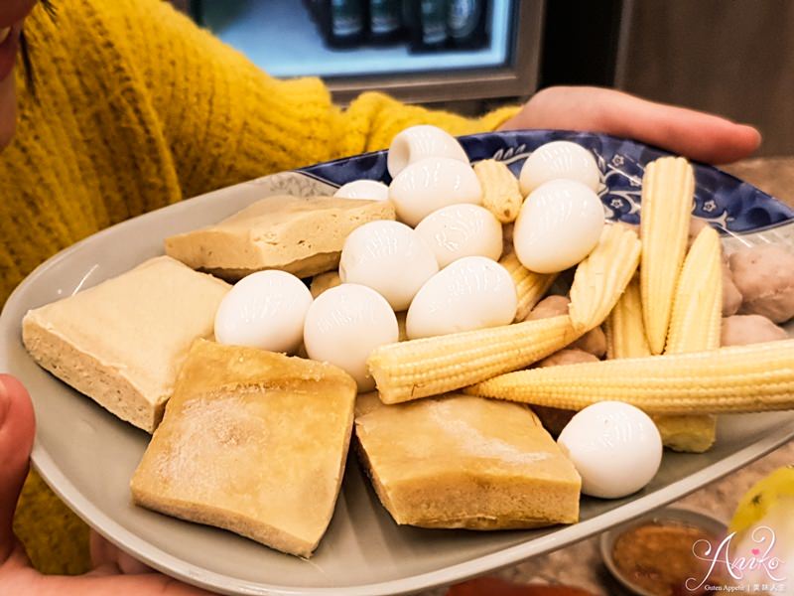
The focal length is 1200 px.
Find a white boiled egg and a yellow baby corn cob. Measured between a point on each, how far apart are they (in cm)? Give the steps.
White boiled egg: at (463, 299), depth ≈ 32.7 cm
Yellow baby corn cob: at (695, 335), depth ≈ 33.0 cm
Offset across the image ≈ 6.5 cm
Depth offset = 33.0 - 32.7 = 0.3 cm
Distance = sqrt(offset across the image^2 + depth offset^2) = sqrt(6.5^2 + 0.3^2) = 6.5 cm
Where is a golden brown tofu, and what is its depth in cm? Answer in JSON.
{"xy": [277, 236], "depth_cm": 35.1}
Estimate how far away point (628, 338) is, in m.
0.339
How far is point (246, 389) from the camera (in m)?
0.306
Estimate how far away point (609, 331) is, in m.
0.345
